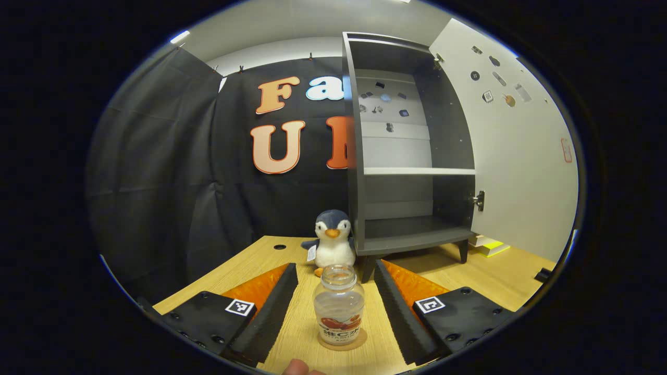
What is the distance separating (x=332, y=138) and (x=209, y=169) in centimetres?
73.9

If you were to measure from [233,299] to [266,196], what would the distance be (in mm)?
844

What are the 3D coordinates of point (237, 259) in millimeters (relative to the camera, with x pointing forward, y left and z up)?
(525, 371, -311)

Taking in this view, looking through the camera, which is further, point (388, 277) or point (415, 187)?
point (415, 187)

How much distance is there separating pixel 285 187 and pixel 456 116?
0.835 meters

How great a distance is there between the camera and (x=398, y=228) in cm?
49.3

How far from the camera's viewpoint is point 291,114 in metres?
0.831

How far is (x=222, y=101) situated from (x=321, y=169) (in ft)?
3.009

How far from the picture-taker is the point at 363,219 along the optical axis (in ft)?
1.182

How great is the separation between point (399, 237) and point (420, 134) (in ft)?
1.651

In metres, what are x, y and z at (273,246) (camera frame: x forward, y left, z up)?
(0.697, 0.268, -0.297)

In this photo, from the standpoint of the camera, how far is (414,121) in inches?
24.11

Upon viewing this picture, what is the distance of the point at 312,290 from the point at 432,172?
0.459m

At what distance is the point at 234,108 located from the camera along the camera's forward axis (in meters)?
0.830

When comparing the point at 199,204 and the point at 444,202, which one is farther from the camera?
the point at 199,204

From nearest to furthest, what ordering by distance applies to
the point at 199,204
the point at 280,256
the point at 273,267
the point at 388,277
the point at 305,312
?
the point at 388,277, the point at 305,312, the point at 273,267, the point at 280,256, the point at 199,204

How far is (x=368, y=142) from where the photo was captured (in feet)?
2.050

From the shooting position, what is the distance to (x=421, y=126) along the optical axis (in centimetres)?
60.7

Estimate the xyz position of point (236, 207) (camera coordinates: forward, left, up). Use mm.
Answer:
(852, 552, -119)

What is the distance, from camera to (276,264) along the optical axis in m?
0.524

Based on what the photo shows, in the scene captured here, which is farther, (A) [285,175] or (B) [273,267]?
(A) [285,175]

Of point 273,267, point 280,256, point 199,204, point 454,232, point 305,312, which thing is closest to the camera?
point 305,312

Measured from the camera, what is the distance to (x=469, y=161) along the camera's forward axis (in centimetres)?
36.9
